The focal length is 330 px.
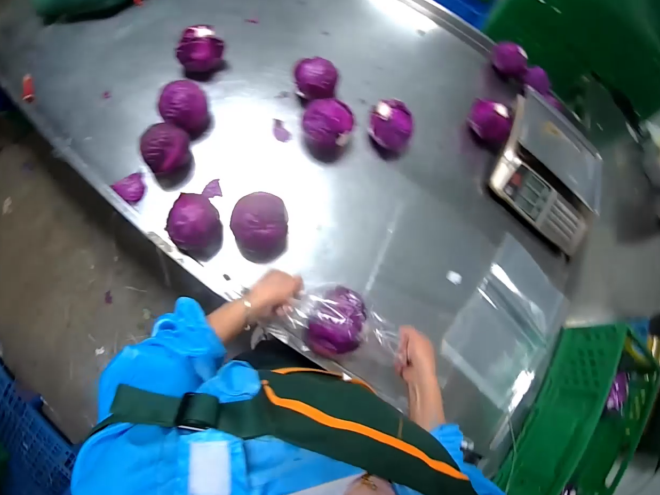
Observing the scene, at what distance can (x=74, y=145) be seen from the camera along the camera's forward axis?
594 millimetres

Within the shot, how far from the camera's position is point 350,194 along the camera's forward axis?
0.708 metres

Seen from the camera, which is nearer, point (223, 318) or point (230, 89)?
point (223, 318)

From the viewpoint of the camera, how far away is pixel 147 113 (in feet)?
2.125

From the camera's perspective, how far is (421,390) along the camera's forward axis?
1.554ft

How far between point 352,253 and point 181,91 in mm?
487

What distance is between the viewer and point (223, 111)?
2.240 ft

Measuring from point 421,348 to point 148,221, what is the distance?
22.11 inches

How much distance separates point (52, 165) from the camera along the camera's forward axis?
53.93 inches

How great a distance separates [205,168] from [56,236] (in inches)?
51.91

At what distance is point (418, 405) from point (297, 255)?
1.172 ft

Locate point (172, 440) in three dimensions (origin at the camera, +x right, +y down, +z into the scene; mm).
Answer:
(-99, 134, 175)

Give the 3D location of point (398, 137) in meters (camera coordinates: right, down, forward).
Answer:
(0.148, -0.226, 0.653)

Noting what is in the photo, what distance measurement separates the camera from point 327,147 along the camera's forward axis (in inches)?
27.47

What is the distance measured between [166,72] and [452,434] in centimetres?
98.3

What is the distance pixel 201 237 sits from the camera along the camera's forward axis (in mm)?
545

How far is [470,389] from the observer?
2.118 feet

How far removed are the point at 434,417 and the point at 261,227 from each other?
1.371 ft

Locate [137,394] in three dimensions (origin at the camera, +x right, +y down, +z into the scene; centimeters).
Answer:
(-14.8, 12.3, 21.1)
